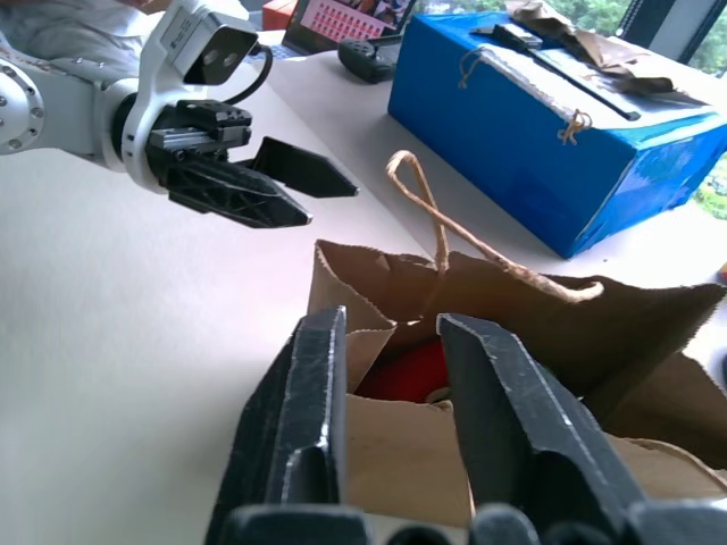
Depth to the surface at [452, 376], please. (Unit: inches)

3.5

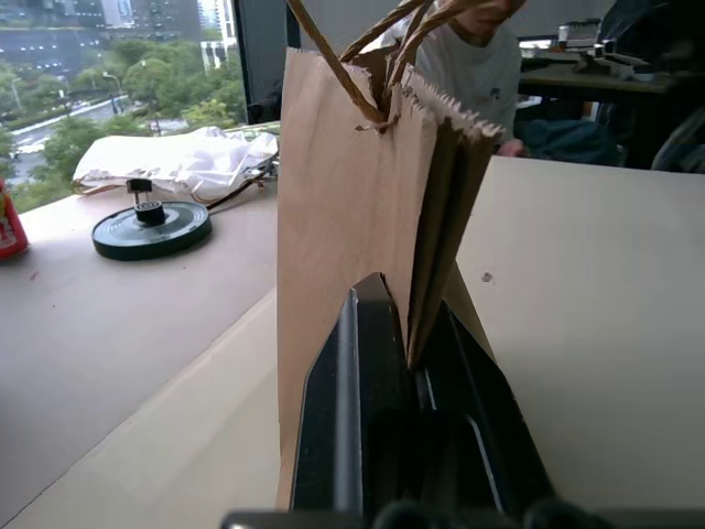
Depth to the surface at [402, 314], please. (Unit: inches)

2.7

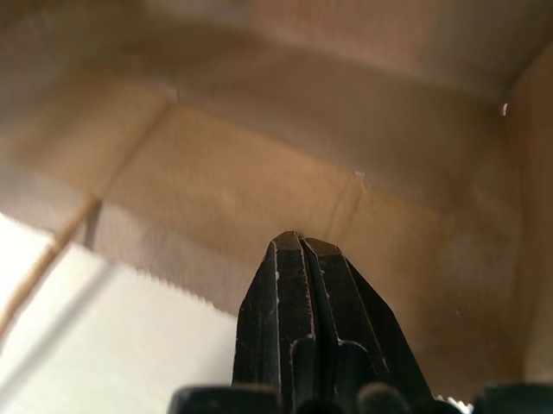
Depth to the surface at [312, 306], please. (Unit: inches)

2.6

